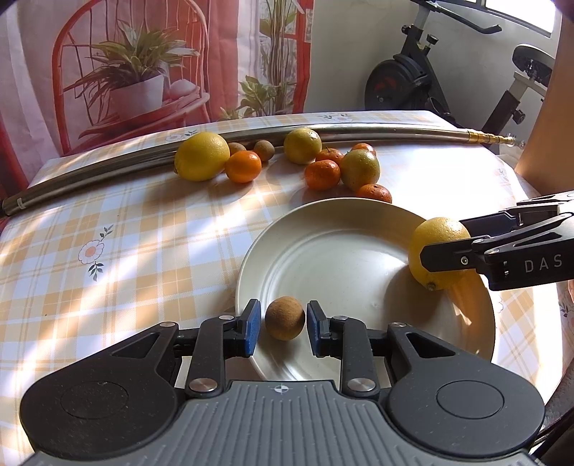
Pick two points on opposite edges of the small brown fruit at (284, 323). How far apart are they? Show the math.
True size ≈ 2.7 cm
Edge pixels: (284, 296), (284, 341)
Size in pixels = 341 - 296 = 45 px
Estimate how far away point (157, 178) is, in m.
0.298
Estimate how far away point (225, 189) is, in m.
0.282
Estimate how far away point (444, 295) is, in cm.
19.2
